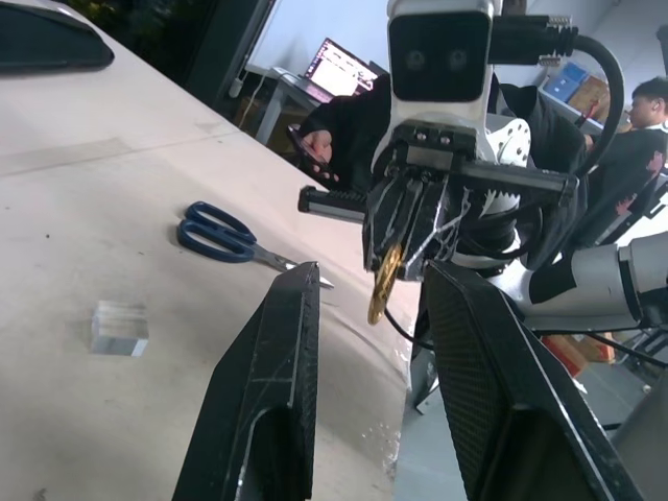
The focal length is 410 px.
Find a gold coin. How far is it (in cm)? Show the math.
Pixel: (386, 276)
Edges: (370, 324), (397, 243)
Span in the image = sqrt((397 - 370)^2 + (324 - 243)^2) = 85 px
Physical span: about 2.5 cm
Depth = focal length * physical span / span in the image = 410 * 2.5 / 85 = 12.1 cm
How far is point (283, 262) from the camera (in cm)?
42.9
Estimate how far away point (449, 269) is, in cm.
8.9
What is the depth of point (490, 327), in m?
0.07
